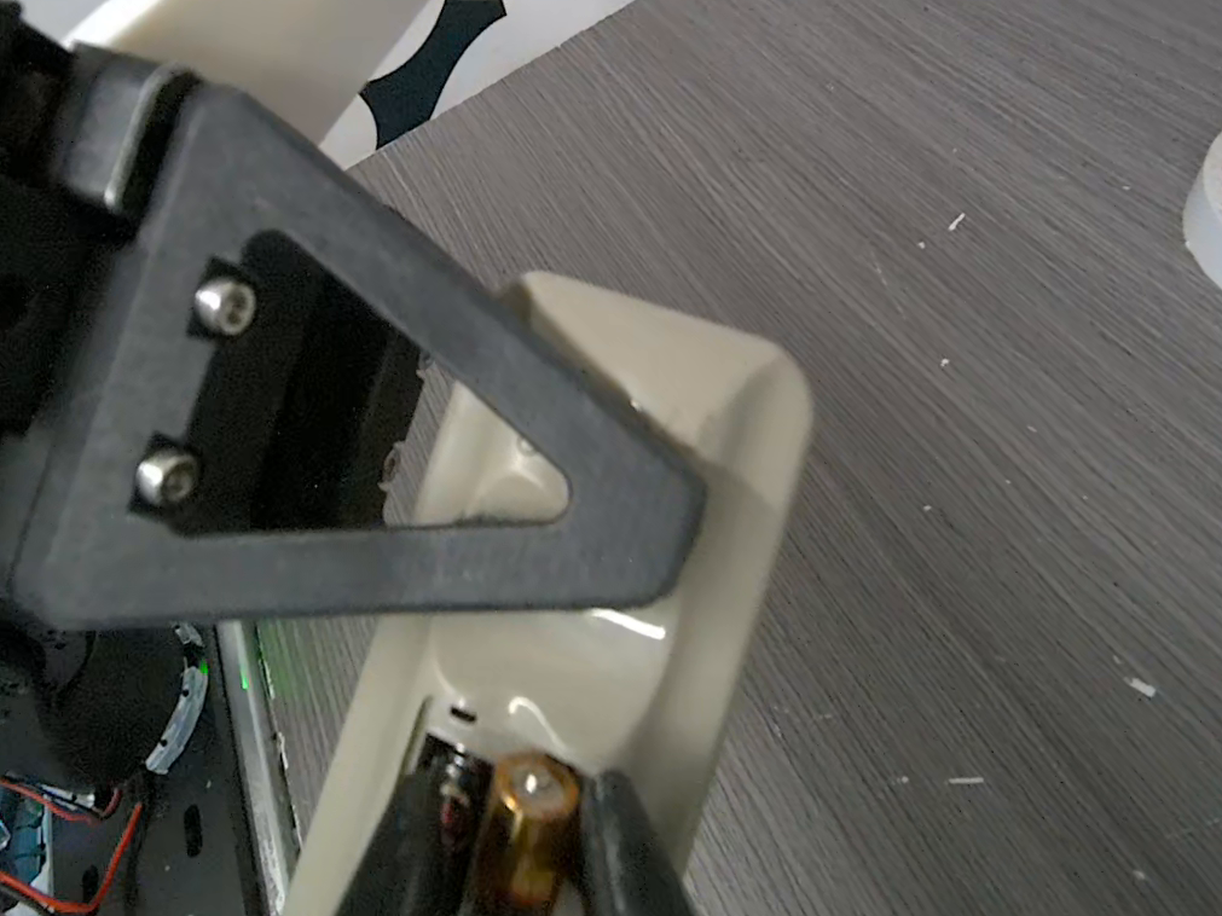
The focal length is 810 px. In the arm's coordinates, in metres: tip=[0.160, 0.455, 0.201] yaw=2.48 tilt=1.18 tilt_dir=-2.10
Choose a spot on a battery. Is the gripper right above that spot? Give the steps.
Battery: pixel (526, 845)
Going straight down, the gripper lands at: (508, 812)
Offset right in the picture ≈ 0.004 m
Offset up in the picture ≈ -0.004 m
Picture right, in the arm's axes = (cos(yaw), sin(yaw)) = (cos(2.48), sin(2.48)) = (-0.789, 0.614)
Picture up, in the arm's axes = (-sin(yaw), cos(yaw)) = (-0.614, -0.789)
Move = offset right × picture right + offset up × picture up = 0.004 × (-0.789, 0.614) + (-0.004) × (-0.614, -0.789) = (-0.001, 0.006) m
New position = tip + move = (0.160, 0.455) + (-0.001, 0.006) = (0.159, 0.461) m
Length of the move = √((-0.001)² + 0.006²) = 0.006 m
Lined up (within 0.02 m)? 0.006 < 0.02, so yes
